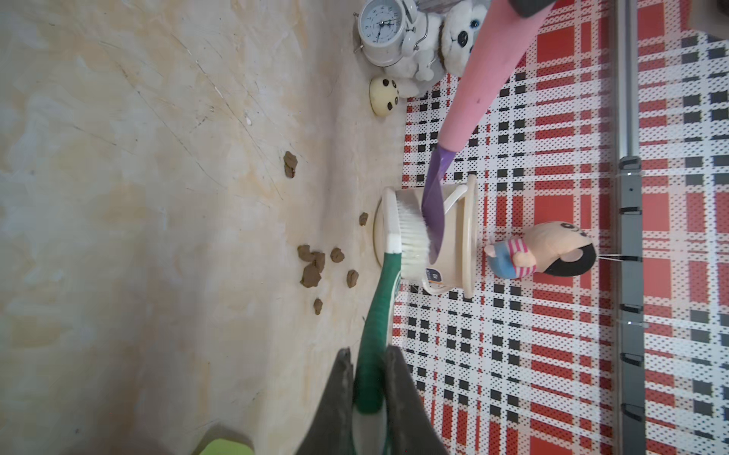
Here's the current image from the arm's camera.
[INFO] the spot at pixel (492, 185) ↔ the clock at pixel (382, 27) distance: 41 centimetres
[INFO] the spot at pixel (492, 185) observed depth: 62 centimetres
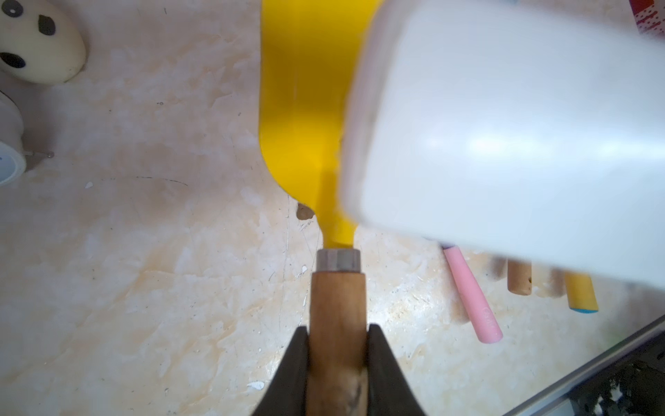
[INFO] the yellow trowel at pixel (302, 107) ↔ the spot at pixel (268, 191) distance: 17 centimetres
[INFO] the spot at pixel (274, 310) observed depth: 25 centimetres
